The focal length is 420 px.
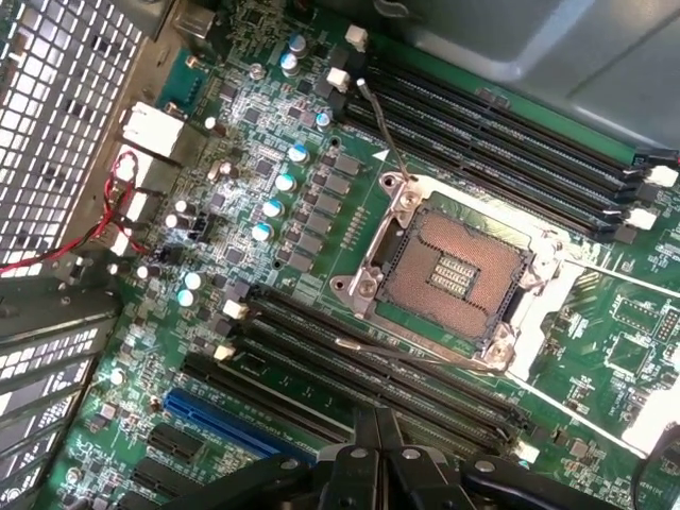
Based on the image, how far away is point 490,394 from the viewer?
19.9 centimetres

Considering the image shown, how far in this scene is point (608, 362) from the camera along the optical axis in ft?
0.656

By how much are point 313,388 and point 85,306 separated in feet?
0.375

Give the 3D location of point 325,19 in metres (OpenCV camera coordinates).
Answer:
(-0.007, -0.118, 0.204)

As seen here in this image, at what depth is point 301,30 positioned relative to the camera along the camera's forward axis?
0.672ft

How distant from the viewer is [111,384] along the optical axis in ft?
0.710

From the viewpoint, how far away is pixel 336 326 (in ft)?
0.663

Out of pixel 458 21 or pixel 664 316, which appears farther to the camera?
pixel 664 316

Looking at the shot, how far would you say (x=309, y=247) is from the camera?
0.658 ft

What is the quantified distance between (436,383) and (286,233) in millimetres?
104

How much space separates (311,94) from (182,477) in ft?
0.673

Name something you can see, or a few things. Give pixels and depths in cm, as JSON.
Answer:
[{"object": "bare processor socket", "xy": [452, 271], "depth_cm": 20.3}]

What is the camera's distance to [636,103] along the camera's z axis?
165 mm

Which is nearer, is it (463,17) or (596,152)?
(463,17)

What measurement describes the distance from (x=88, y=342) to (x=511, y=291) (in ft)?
0.670

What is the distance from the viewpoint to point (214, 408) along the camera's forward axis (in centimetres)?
21.0

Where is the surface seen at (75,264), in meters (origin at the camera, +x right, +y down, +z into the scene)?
(-0.119, 0.002, 0.188)
